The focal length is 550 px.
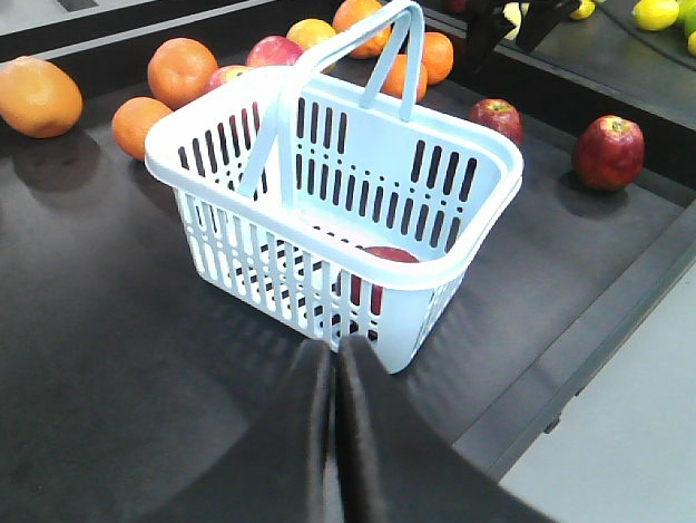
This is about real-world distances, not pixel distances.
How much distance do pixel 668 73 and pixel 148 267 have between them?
80.9 centimetres

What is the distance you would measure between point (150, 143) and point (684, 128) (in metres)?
0.575

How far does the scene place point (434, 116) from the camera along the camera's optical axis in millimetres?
474

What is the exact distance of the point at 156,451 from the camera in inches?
16.10

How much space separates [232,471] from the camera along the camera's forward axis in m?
0.070

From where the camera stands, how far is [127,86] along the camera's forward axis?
78.8 cm

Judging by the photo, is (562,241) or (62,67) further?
(62,67)

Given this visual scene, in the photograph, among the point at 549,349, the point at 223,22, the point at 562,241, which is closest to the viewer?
the point at 549,349

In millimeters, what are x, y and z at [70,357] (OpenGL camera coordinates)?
(-233, -80, -464)

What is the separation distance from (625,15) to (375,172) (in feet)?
2.532

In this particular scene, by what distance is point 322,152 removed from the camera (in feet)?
1.830

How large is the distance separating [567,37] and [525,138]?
1.101 ft

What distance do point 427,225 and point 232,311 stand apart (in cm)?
20.2

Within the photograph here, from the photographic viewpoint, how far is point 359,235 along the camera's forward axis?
1.869 feet

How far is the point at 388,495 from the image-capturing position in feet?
0.211

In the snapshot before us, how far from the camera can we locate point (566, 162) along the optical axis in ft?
2.292

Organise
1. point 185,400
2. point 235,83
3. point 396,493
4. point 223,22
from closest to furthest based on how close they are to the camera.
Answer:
point 396,493, point 185,400, point 235,83, point 223,22

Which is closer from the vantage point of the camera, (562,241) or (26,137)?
(562,241)

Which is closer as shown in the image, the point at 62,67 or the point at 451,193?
the point at 451,193

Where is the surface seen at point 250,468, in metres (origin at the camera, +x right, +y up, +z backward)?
(-0.012, -0.026, -0.070)

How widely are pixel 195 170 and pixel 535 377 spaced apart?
0.319 m

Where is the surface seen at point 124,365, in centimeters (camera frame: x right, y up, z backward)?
(-18.6, -8.6, -46.0)

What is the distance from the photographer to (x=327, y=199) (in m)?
0.585
